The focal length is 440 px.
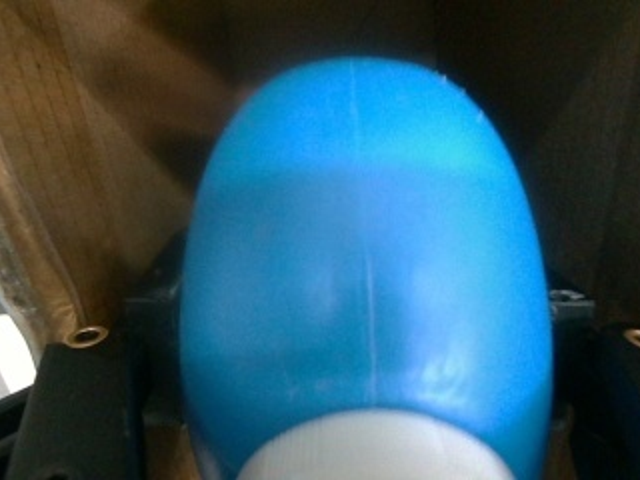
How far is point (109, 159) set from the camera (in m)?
0.082

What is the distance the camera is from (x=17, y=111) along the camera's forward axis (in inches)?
2.28

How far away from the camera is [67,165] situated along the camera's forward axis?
6.9 centimetres

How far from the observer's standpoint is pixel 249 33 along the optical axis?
18.4 centimetres

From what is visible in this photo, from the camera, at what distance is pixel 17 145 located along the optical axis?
58 mm

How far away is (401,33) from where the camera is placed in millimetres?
186

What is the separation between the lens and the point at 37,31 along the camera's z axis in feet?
0.203

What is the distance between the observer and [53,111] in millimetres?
65

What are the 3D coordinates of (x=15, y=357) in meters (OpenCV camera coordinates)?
(-0.212, 0.081, 0.288)

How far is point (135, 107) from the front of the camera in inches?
3.66

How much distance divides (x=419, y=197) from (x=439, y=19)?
0.142m

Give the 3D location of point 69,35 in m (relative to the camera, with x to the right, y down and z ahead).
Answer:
(-0.042, -0.034, 0.070)

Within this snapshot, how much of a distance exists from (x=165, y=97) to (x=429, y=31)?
0.134 meters

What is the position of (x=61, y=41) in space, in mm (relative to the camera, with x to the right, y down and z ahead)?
(-42, -32, 68)
